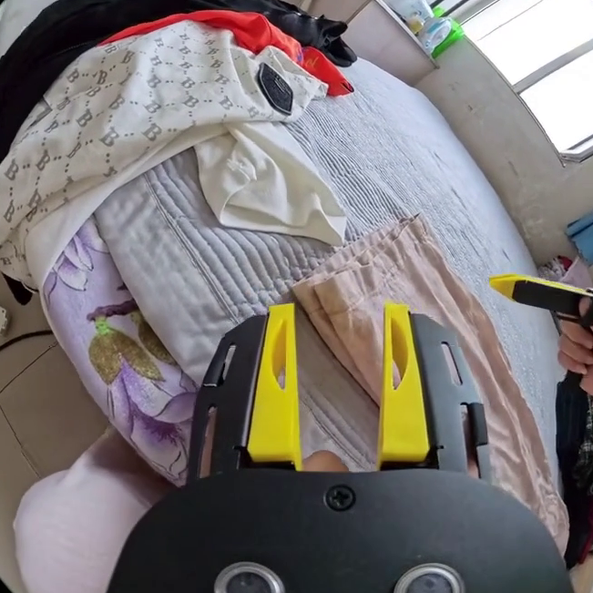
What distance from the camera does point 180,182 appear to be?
0.224m

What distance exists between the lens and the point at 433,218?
528mm

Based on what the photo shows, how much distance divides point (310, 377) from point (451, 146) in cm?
161.6

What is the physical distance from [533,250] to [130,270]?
261.7 centimetres

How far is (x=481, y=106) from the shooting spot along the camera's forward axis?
4.654 feet

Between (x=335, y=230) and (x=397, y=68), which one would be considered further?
(x=397, y=68)

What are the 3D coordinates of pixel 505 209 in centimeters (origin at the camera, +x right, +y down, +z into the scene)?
(161.9, -70.8, 153.0)

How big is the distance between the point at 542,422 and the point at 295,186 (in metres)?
1.003

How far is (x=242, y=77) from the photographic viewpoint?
0.239 m

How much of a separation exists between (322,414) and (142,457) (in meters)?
0.153

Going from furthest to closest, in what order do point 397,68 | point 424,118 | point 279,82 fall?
point 397,68 → point 424,118 → point 279,82

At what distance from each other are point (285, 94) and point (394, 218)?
0.271m

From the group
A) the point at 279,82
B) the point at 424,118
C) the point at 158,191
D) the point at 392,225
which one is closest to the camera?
the point at 158,191

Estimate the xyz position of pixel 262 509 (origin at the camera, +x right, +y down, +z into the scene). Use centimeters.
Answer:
(-1.0, 4.6, 4.5)

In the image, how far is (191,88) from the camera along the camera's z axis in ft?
0.648

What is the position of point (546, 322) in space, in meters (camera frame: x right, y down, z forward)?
(1.435, 0.160, 1.031)

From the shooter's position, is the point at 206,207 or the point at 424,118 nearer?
the point at 206,207

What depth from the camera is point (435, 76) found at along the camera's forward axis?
1.535m

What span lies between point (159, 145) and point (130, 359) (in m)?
0.179

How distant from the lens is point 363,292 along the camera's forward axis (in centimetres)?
27.3

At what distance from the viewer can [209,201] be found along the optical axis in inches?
8.80

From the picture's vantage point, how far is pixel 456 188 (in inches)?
32.33

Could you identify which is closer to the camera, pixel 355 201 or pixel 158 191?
pixel 158 191
